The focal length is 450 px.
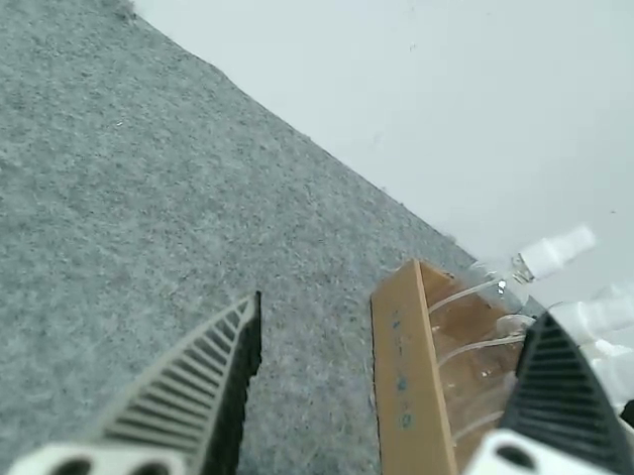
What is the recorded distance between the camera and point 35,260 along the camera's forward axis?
236 mm

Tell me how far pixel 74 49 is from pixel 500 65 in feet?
1.28

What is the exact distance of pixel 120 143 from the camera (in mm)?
326

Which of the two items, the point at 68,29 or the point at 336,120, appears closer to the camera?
the point at 68,29

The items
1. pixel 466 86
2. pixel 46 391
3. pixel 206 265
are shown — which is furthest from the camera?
pixel 466 86

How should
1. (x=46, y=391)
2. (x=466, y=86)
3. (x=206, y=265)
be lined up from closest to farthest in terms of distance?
(x=46, y=391) < (x=206, y=265) < (x=466, y=86)

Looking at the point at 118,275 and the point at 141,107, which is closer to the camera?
the point at 118,275

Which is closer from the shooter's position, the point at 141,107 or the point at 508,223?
the point at 141,107

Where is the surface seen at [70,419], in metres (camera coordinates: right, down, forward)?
(-0.108, 0.080, 0.200)

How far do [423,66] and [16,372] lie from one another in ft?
1.45

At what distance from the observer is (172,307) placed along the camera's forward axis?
0.27 metres

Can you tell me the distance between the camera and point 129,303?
0.25 m

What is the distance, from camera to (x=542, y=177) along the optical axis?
54.3cm

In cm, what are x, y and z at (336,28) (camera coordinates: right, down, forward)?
(2.0, -21.2, 46.7)

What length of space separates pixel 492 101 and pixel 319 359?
1.139 feet

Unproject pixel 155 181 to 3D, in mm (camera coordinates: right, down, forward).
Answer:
(-113, -40, 321)

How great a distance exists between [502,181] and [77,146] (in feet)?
1.50

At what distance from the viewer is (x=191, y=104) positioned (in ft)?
1.33

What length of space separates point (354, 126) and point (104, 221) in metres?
0.33

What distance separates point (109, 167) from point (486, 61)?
0.37 m

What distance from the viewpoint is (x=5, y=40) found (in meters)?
0.32

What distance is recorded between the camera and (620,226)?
0.57 metres

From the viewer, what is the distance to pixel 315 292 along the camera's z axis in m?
0.35
